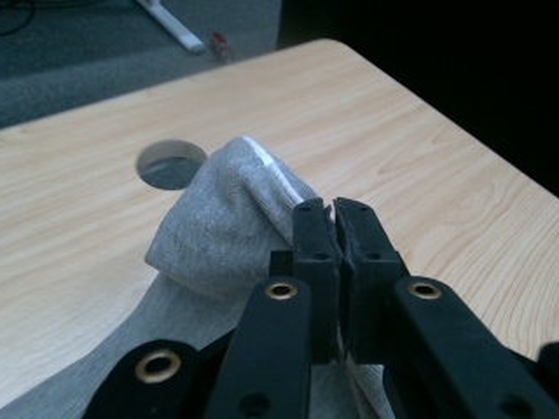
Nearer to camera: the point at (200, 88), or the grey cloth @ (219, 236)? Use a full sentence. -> Weighing the point at (200, 88) against the grey cloth @ (219, 236) for camera distance, the nearer is the grey cloth @ (219, 236).
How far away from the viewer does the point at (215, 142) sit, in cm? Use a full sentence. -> From where the picture was taken, the point at (215, 142) is about 29.0 centimetres away.
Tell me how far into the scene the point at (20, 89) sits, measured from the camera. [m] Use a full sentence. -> The distance between the lens and the point at (20, 89) is 1.191 metres.
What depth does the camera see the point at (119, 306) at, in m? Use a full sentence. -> Looking through the camera, the point at (119, 306) is about 0.204 metres away.
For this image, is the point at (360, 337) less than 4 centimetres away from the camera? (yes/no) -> no
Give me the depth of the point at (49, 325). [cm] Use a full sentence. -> Relative to the camera, the point at (49, 325) sits at a depth of 19.3 centimetres.
